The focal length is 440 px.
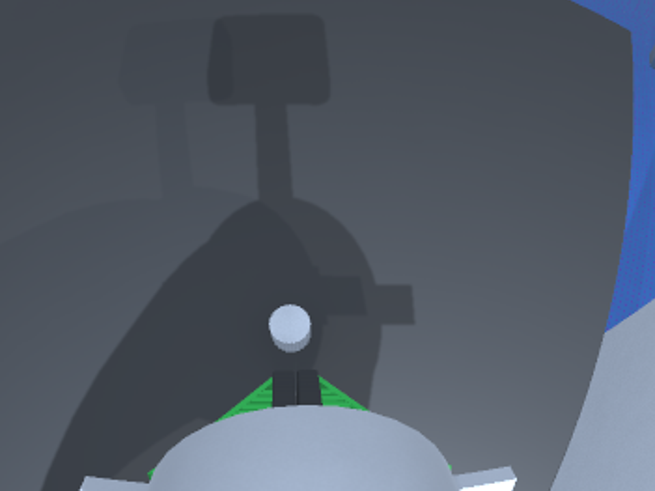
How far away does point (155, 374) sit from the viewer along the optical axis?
0.692 ft

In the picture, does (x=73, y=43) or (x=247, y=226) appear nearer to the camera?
(x=247, y=226)

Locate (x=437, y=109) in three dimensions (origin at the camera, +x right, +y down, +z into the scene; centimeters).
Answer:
(8.5, -10.3, 31.5)

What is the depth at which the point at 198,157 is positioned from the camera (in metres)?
0.286

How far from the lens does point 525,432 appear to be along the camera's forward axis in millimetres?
200

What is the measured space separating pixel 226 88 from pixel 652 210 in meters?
1.707

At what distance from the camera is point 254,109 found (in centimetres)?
31.1

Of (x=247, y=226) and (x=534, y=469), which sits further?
(x=247, y=226)

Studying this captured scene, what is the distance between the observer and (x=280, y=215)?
0.263 metres

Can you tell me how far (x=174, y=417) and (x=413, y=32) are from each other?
1.205ft

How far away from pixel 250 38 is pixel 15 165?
0.232 meters

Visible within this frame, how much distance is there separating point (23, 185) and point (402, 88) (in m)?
0.304

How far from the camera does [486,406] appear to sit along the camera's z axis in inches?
8.17

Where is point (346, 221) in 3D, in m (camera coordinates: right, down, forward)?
(0.011, -0.015, 0.262)

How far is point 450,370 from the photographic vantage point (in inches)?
8.55

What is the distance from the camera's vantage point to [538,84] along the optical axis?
0.340m
